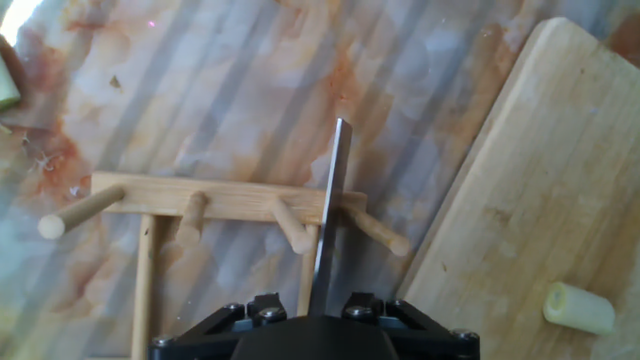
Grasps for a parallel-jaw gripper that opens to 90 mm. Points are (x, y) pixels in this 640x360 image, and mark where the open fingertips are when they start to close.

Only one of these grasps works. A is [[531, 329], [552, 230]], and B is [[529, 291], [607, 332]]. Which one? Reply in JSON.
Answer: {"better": "B", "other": "slips"}

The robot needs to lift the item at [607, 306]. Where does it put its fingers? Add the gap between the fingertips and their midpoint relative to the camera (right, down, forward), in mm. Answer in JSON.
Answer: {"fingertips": [[561, 338], [585, 272]], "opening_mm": 48, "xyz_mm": [169, 87, 306]}

